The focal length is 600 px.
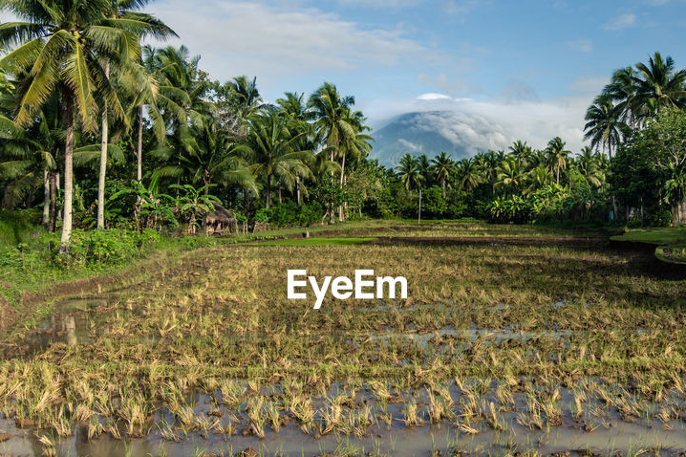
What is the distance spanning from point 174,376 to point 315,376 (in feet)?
6.59

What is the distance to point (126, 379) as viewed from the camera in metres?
8.88

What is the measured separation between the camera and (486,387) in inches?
305

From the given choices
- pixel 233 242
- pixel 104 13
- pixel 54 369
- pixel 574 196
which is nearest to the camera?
pixel 54 369

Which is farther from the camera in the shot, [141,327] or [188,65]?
[188,65]

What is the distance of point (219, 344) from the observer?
1089cm

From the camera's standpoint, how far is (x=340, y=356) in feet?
32.4

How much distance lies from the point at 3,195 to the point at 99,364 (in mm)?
38670

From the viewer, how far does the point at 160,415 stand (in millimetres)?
7555

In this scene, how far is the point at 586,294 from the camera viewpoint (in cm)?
1514

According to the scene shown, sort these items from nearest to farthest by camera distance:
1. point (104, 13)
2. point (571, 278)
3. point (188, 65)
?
1. point (571, 278)
2. point (104, 13)
3. point (188, 65)

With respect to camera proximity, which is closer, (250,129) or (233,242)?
(233,242)

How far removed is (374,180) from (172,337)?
180 ft

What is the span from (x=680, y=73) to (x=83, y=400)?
49.8 metres

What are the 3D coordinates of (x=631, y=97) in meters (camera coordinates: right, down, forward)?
(23.90, -10.87, 47.61)

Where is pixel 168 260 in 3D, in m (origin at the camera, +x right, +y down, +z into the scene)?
(-6.72, 1.37, 25.17)

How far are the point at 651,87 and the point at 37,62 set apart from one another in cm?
4272

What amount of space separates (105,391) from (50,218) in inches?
1068

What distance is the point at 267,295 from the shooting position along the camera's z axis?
16323 millimetres

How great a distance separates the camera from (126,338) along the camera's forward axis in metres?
11.5

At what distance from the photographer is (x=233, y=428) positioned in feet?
22.9

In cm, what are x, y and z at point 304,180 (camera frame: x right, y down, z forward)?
(-318, -421, 5614)

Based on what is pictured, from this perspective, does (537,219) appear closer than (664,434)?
No
